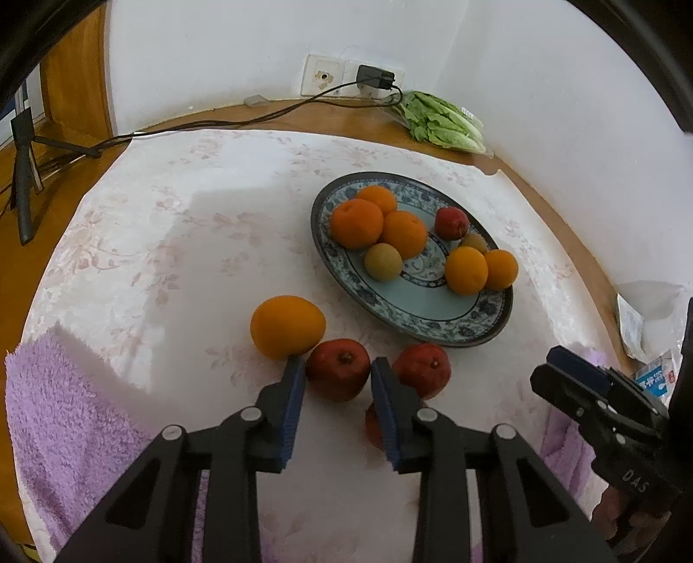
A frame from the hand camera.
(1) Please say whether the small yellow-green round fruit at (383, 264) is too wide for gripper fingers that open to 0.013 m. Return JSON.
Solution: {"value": true}
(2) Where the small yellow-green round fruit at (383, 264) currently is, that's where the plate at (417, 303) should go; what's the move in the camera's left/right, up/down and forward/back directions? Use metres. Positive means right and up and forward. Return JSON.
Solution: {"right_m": -0.025, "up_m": 0.025, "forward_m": -0.010}
